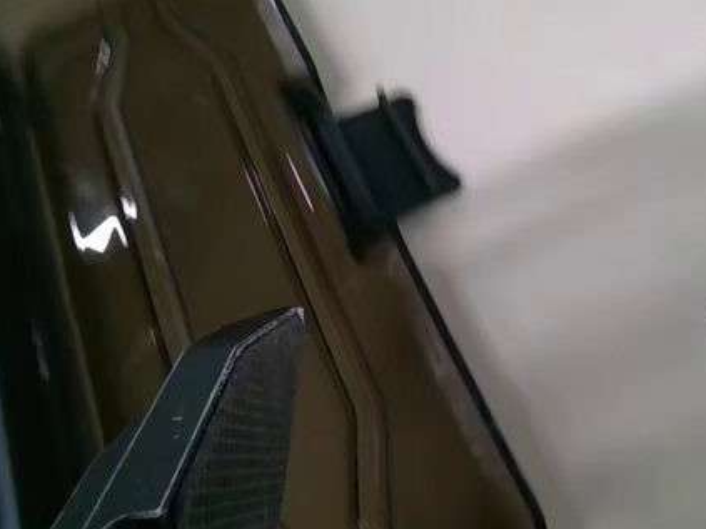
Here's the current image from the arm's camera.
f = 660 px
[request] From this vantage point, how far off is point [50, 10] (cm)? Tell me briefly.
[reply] Close to 20.6 cm.
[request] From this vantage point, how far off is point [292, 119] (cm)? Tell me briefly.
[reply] Close to 17.0 cm.
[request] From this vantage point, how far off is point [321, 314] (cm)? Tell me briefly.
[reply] Close to 14.7 cm.
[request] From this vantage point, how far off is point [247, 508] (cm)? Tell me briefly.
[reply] Close to 7.4 cm.
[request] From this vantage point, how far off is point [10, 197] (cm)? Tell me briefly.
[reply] Close to 17.7 cm.
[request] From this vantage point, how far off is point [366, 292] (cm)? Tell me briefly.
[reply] Close to 14.5 cm.
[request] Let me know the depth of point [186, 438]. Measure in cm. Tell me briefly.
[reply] Looks like 6.4 cm.
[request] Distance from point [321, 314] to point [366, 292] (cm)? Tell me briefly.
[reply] Just about 1.1 cm.
